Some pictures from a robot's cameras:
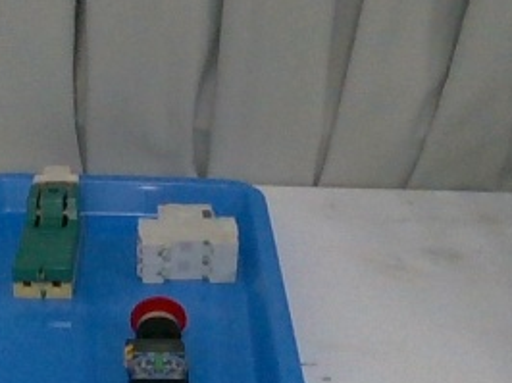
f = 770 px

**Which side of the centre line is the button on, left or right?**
Left.

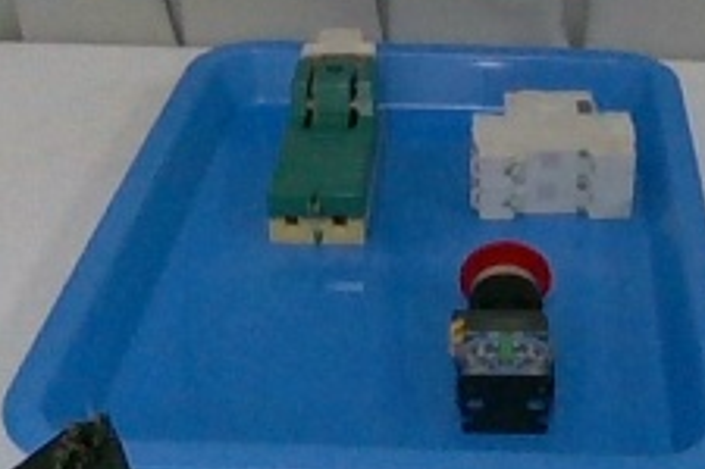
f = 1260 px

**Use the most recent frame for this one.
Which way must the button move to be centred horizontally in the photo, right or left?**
Left.

